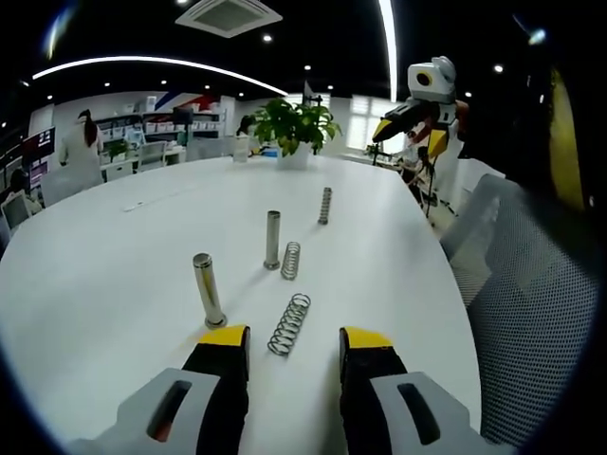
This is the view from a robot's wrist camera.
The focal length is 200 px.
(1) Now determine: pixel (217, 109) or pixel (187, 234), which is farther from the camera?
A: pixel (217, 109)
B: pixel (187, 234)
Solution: A
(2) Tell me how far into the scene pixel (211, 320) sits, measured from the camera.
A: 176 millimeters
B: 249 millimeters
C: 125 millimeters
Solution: C
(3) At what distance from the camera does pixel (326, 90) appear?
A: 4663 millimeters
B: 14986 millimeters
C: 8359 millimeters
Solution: A
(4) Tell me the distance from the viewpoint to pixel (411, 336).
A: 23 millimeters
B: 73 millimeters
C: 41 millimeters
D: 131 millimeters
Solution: D
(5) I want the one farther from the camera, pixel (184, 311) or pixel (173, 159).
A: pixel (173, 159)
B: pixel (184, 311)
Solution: A
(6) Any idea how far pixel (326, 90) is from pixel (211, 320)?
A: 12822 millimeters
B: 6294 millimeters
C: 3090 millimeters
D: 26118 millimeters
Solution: B
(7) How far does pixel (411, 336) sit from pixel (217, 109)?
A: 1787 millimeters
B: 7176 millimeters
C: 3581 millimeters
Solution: B
